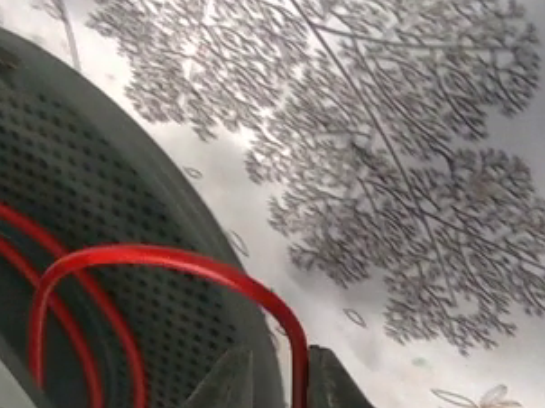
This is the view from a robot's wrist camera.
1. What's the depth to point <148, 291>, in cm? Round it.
That's 19 cm.
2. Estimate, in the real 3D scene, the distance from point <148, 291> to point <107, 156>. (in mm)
~38 mm
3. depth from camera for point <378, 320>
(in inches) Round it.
The depth is 6 in.
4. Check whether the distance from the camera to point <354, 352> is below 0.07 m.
No
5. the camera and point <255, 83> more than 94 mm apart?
Yes
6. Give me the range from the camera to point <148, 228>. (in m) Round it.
The camera is 0.18 m from point <148, 228>.
